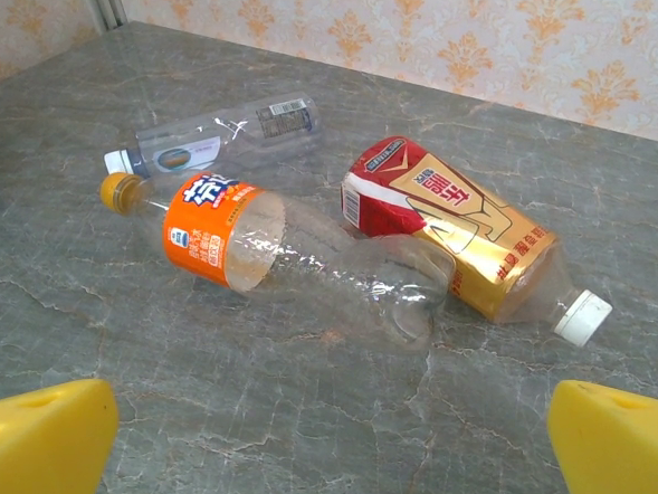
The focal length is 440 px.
Could you estimate how far the point at (592, 117) is from the camera, in meters? Round it.
Answer: 0.44 metres
The point at (650, 186) or the point at (258, 227), farther from camera?
Answer: the point at (650, 186)
i need the depth for the point at (75, 102)
Answer in meters. Round it.
Answer: 0.50 metres
depth of the point at (415, 112)
Answer in meters. Round it.
Answer: 0.46 metres
